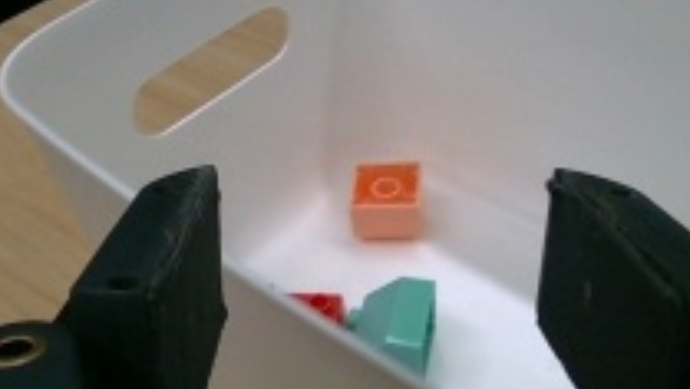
From the viewpoint of this photo, pixel x=249, y=225 is 33.5 cm away.
From the viewpoint of this photo, pixel x=110, y=146 is 26.2 cm away.
From the viewpoint of this photo, pixel x=51, y=222 is 38.7 cm away.
From the viewpoint of this photo, pixel x=113, y=130 is 26.2 cm away.
From the viewpoint of this photo, pixel x=513, y=57 is 29.4 cm away.
From the viewpoint of this photo, pixel x=566, y=206 is 9.3 cm away.
